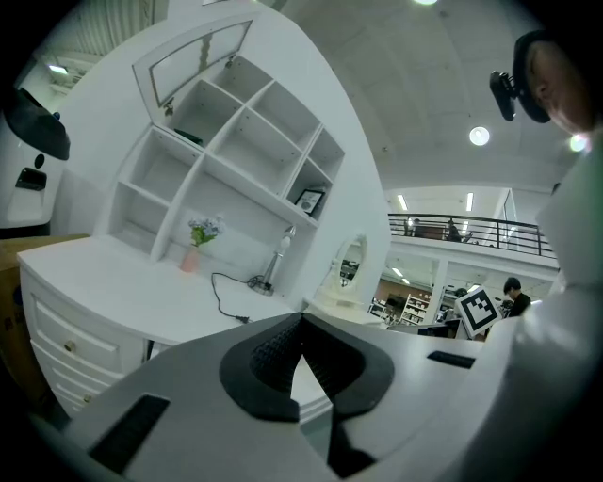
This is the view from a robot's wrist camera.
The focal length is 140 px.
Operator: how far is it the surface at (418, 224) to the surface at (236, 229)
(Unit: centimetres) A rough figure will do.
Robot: 493
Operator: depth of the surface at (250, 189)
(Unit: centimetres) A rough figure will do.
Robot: 69
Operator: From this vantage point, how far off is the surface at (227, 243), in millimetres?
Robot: 792
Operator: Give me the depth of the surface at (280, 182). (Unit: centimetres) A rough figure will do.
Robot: 79
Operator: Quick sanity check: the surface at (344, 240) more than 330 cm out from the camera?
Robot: no
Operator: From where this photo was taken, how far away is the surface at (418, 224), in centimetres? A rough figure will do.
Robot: 362
